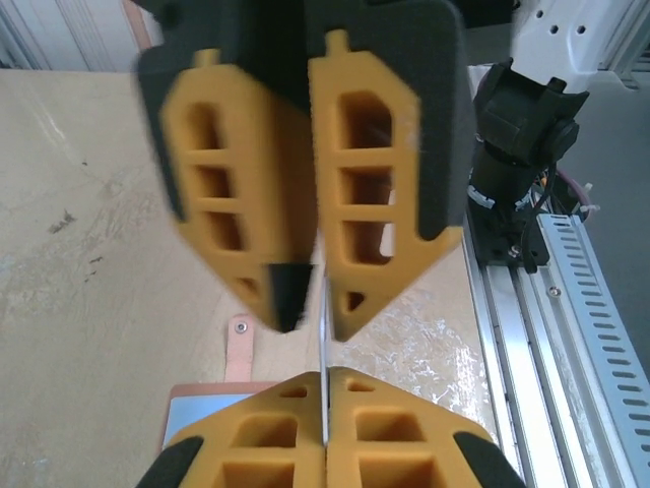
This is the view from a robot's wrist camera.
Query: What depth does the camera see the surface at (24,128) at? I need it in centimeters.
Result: 54.2
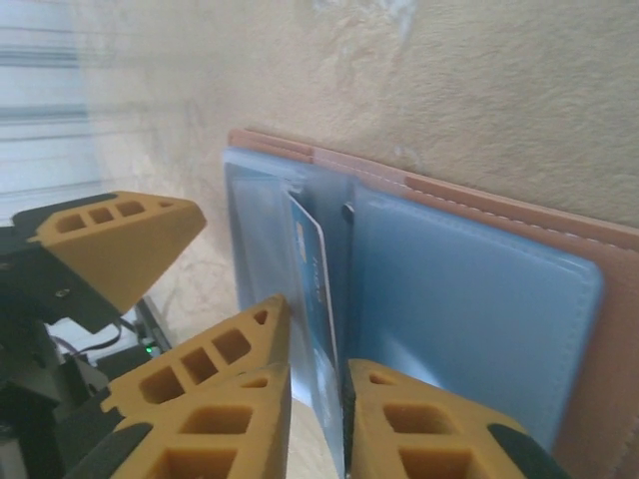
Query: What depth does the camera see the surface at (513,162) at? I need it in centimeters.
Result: 7.8
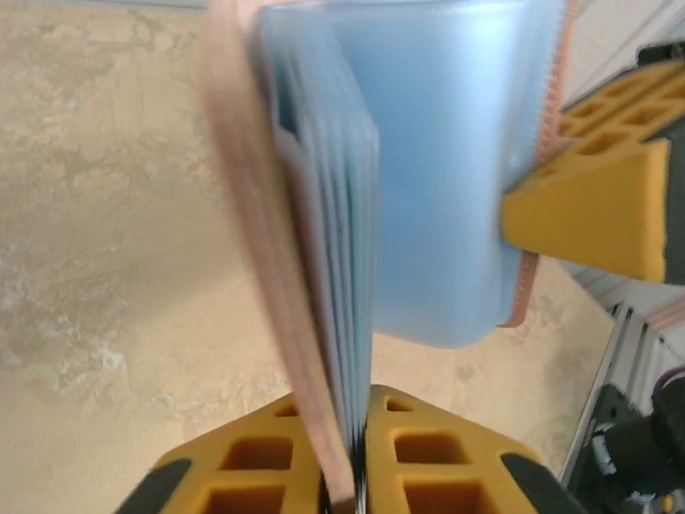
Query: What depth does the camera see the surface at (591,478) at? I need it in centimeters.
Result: 39.3
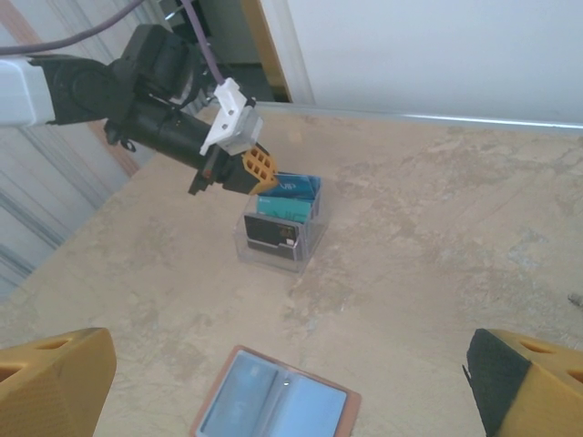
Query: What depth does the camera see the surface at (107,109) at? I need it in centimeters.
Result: 35.8
